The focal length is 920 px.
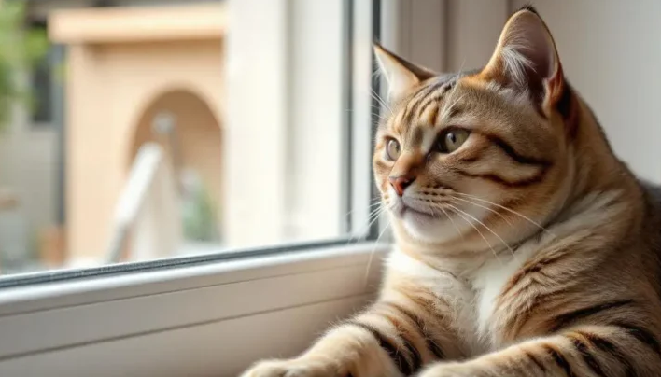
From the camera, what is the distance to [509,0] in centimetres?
155

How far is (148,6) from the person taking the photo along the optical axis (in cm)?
315

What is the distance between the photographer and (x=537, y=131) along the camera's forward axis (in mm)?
1162

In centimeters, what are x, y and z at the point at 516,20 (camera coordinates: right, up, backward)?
(22, 20, -111)

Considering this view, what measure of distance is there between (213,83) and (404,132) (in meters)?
2.33

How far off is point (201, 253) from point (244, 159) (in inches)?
35.9

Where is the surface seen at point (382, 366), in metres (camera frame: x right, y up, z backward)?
(0.06, -0.21, -1.10)

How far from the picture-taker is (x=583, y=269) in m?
1.11

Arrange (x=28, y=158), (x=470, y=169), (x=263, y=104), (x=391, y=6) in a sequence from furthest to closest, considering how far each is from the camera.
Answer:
(x=28, y=158)
(x=263, y=104)
(x=391, y=6)
(x=470, y=169)

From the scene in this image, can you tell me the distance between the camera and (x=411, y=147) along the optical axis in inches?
47.6

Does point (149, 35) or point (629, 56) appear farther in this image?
point (149, 35)

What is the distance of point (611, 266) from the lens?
1.12 metres

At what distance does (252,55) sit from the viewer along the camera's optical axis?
197cm

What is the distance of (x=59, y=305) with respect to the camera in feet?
3.11

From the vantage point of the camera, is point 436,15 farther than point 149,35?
No

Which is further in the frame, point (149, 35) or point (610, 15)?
point (149, 35)

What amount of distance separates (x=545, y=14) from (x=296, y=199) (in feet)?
1.76

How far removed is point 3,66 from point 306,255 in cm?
193

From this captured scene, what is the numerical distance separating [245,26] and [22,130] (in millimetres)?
1425

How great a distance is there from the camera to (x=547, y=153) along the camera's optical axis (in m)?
1.16

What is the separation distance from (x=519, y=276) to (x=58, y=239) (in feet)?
8.37

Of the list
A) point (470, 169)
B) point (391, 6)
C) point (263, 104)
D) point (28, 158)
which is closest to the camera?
point (470, 169)

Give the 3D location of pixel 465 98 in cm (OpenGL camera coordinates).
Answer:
(18, 12, -120)
